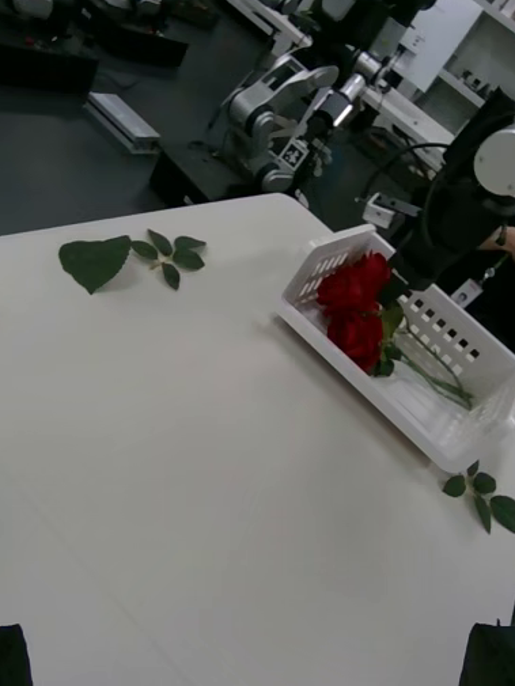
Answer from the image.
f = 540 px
Distance of the red flowers at pixel column 358, row 306 from the lens? Answer in a sentence. The red flowers at pixel column 358, row 306 sits about 78.2 centimeters away.
Distance of point column 87, row 666 from the lens? Answer in a sentence. Point column 87, row 666 sits about 35.1 centimeters away.
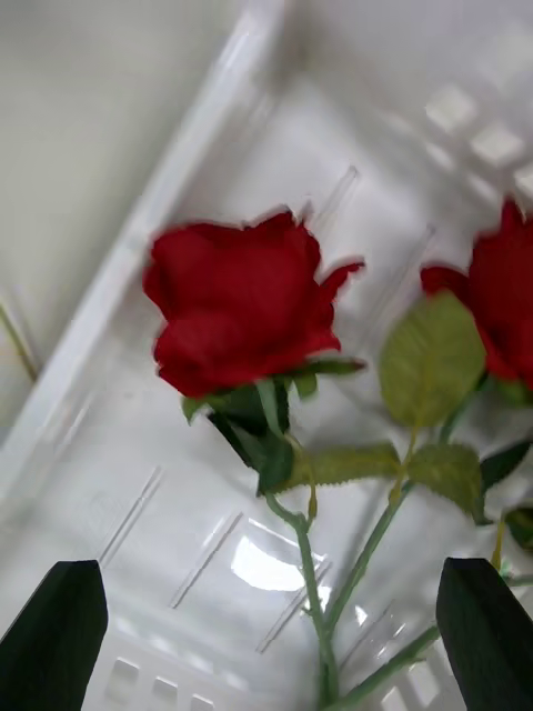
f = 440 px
Distance of the red flower at pixel column 239, row 306 from the lens? Answer in a sentence. The red flower at pixel column 239, row 306 sits about 15.0 centimeters away.
Distance of point column 48, row 406 from the lens? Answer in a sentence. Point column 48, row 406 sits about 19.7 centimeters away.
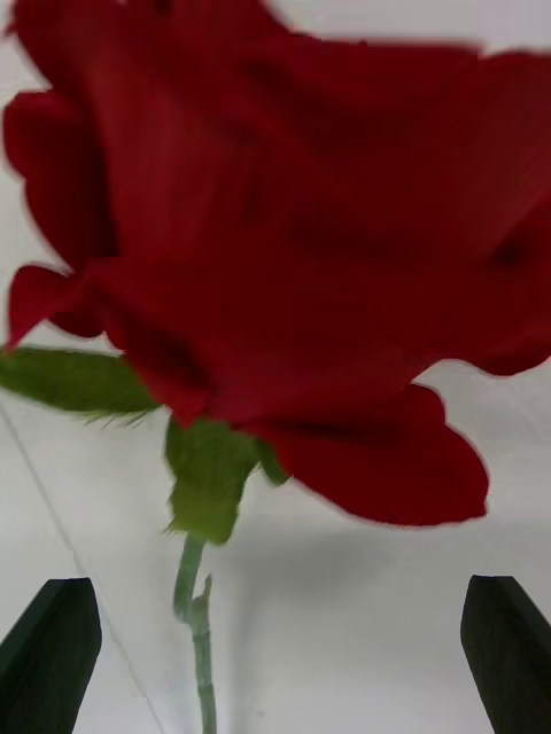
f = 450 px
Distance of point column 411, row 21 from the lens? Answer in a sentence. Point column 411, row 21 sits about 8.4 centimeters away.
Distance of point column 455, row 690 from the lens? Answer in a sentence. Point column 455, row 690 sits about 15.9 centimeters away.
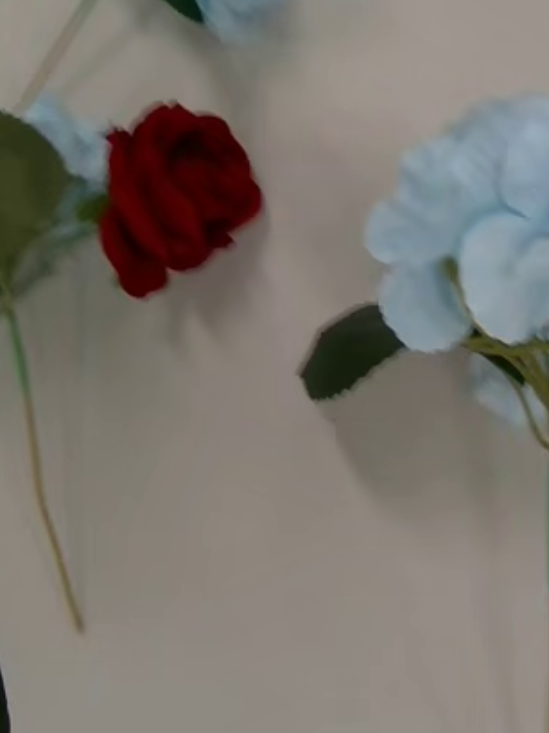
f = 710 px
Distance of point column 404, row 63 from the lens? Answer in a sentence. Point column 404, row 63 sits about 31.9 centimeters away.
Distance of point column 383, row 631 from the lens? Answer in a sentence. Point column 383, row 631 sits about 31.3 centimeters away.
